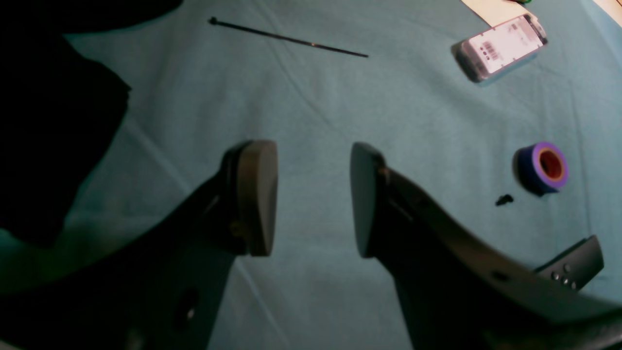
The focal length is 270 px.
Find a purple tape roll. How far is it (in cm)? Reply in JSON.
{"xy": [543, 166], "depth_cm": 28.9}
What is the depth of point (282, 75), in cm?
23.7
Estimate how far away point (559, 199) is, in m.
0.293
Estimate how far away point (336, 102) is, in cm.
24.6
